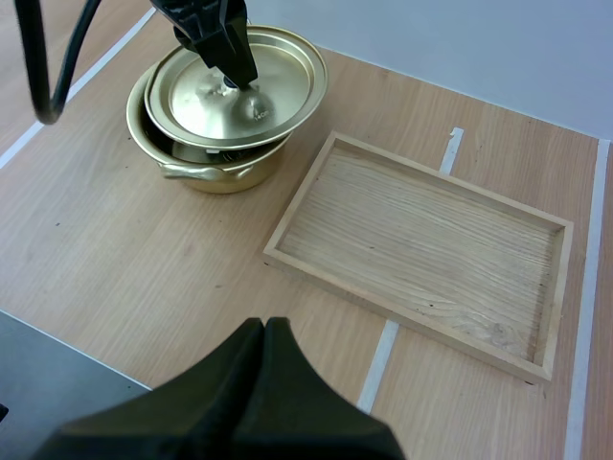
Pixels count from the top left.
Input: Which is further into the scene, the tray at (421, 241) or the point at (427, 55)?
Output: point at (427, 55)
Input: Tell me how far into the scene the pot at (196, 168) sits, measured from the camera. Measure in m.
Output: 0.308
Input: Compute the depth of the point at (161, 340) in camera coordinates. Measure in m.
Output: 0.323
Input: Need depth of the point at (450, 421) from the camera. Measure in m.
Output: 0.300
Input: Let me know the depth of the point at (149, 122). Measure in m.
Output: 0.350
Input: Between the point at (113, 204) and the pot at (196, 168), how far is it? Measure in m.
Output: 0.133
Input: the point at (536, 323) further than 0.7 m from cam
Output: no
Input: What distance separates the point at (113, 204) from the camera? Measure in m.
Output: 0.381
